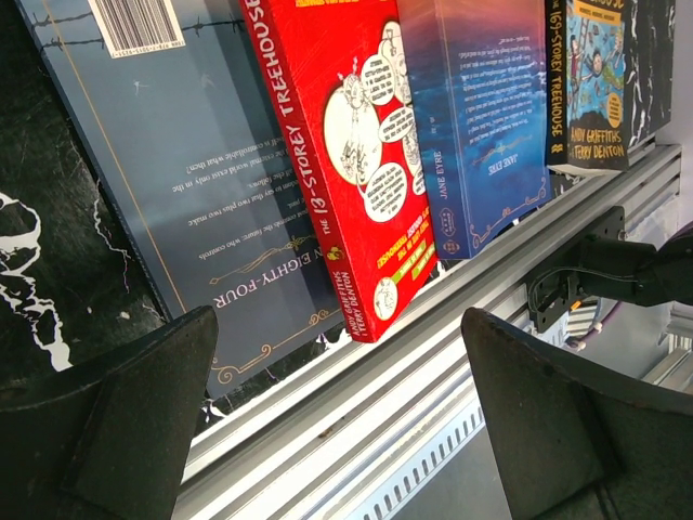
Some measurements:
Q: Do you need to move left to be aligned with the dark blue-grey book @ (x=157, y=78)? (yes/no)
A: Yes
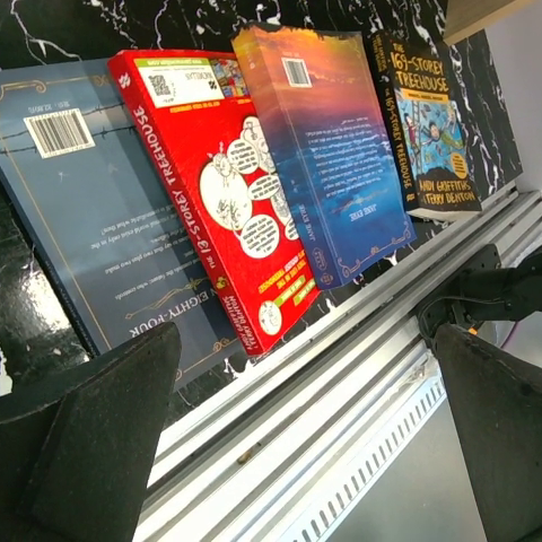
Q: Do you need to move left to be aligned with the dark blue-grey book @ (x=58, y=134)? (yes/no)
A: Yes
